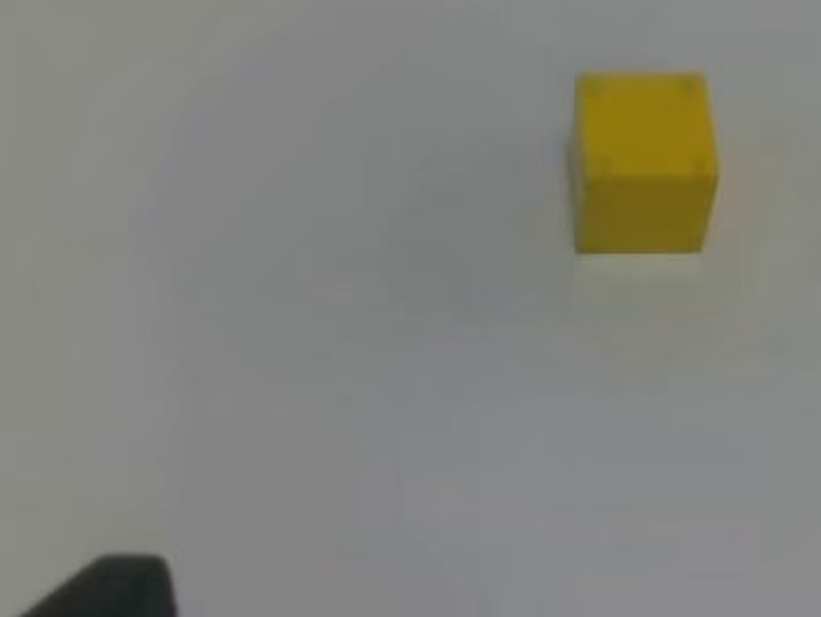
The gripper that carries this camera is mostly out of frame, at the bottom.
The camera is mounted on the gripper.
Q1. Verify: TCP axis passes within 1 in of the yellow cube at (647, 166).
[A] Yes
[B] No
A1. B

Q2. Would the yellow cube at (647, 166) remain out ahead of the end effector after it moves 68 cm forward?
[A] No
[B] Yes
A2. A

